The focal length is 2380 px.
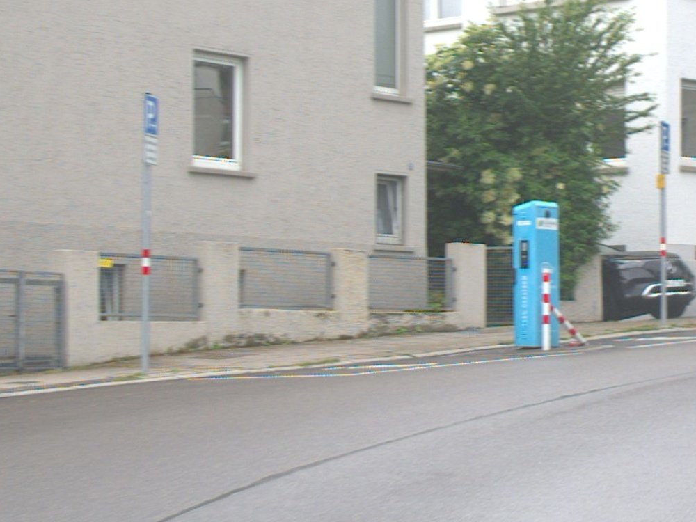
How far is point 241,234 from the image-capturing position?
1240 inches

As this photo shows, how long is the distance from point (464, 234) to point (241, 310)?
8.36 metres

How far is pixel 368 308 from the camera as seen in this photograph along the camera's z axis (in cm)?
3219

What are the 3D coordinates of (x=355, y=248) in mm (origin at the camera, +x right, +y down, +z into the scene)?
(99, -181, 33413)

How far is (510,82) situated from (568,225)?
8.19 metres

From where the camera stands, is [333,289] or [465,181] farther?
[465,181]

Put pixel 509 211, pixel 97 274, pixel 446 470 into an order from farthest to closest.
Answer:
pixel 509 211
pixel 97 274
pixel 446 470

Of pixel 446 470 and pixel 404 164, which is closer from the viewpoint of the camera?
pixel 446 470

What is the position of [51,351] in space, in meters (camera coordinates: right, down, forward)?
(-3.56, 1.09, 28.67)

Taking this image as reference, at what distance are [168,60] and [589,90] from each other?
331 inches

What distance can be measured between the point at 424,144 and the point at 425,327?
3.12 m

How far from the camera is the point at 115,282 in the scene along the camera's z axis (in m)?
27.9

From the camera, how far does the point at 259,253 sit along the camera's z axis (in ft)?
99.6

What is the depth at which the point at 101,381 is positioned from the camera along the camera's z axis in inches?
947

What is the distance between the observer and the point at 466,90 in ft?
124

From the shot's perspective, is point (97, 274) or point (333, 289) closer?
point (97, 274)

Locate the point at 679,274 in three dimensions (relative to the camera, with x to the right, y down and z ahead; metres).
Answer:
(4.82, 0.20, 34.66)

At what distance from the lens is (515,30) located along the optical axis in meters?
37.3

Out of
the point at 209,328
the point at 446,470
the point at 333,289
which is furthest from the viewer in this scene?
the point at 333,289

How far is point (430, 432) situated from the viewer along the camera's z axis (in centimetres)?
1581

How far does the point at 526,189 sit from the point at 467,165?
1.02 meters

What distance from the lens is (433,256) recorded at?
34251 millimetres

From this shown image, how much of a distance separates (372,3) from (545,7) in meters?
3.70
